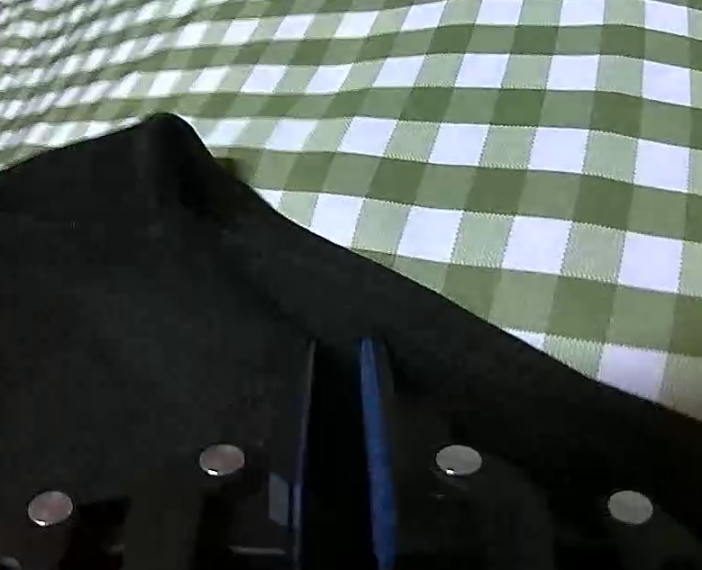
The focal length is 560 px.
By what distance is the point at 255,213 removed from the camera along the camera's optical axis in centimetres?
16.3

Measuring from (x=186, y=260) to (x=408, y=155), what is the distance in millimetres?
72

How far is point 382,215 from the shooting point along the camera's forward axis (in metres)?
0.145

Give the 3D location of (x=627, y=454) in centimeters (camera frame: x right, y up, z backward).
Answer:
(5.7, -3.7, -10.2)

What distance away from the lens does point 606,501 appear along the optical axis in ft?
0.229

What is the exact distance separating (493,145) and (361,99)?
0.048m

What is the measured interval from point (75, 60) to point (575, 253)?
290mm

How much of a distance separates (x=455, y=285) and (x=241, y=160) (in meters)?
0.086

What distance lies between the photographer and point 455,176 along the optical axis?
5.53 inches

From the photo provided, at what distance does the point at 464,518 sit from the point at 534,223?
0.253 feet

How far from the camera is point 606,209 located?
121 mm

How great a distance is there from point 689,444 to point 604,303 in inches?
1.47

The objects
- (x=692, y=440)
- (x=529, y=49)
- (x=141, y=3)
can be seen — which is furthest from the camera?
(x=141, y=3)

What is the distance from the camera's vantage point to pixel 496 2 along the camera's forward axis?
160mm

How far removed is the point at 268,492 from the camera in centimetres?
7.7

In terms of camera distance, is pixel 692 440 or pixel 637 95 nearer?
pixel 692 440

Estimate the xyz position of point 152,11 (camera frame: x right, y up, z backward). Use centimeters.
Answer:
(-10.6, 14.4, -25.6)

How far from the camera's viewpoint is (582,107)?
133 mm

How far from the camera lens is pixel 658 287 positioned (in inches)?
4.34

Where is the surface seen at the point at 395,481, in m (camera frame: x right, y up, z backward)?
(0.007, -0.029, -0.079)

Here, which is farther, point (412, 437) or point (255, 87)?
point (255, 87)

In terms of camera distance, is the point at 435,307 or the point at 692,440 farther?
the point at 435,307

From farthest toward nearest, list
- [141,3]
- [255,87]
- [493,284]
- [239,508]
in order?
[141,3] > [255,87] > [493,284] > [239,508]
